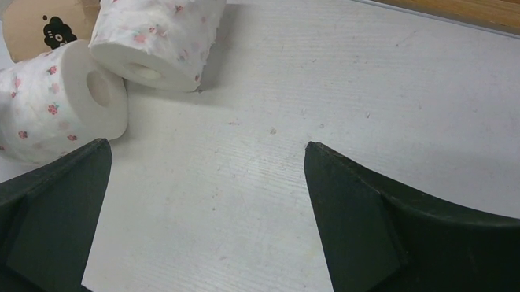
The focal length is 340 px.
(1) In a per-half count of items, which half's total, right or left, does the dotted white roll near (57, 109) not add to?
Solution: Right.
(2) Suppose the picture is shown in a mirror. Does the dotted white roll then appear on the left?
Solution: No.
